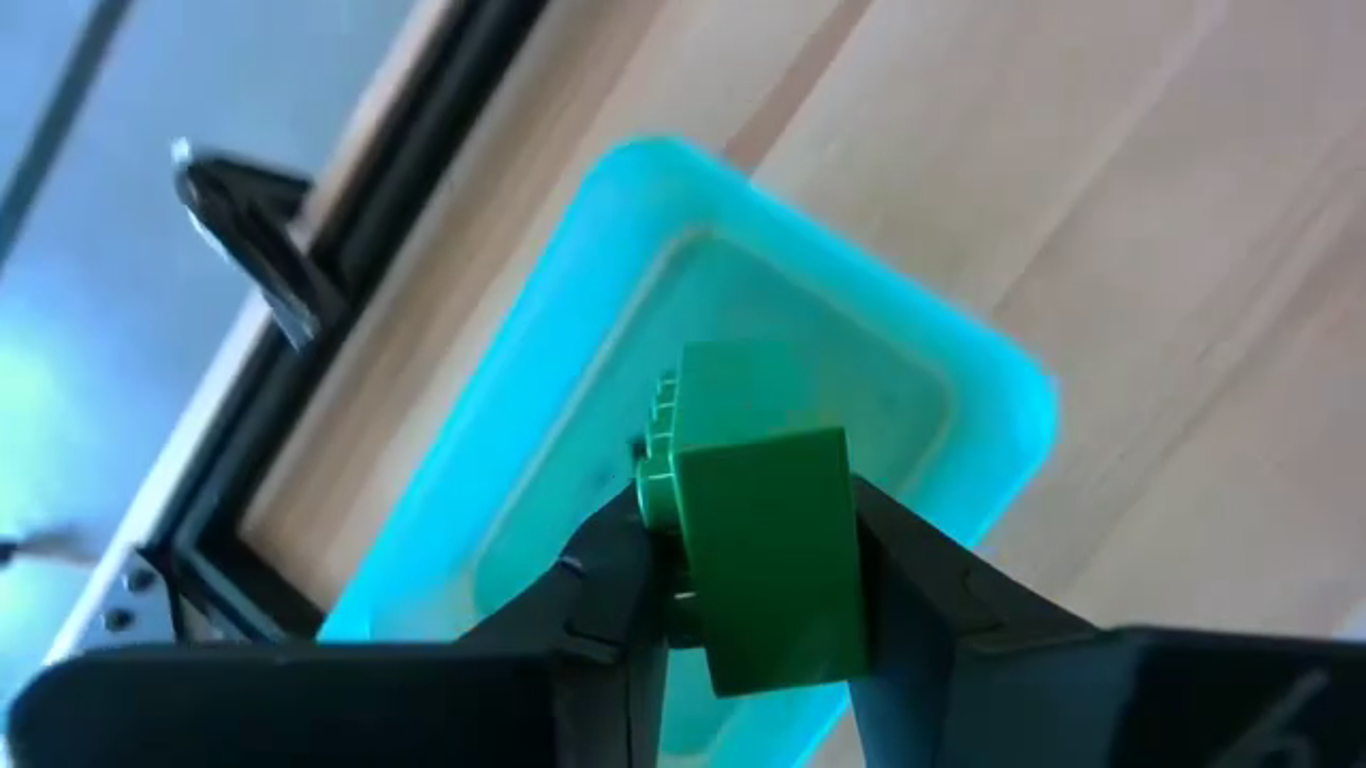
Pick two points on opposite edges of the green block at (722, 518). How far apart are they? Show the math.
Physical size ≈ 2.4 cm
Edges: (652, 527), (849, 503)
Apparent size = sqrt((849 - 652)^2 + (527 - 503)^2) = 198 px
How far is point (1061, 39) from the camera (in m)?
0.210
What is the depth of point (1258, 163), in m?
0.201
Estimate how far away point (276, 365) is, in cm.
25.4
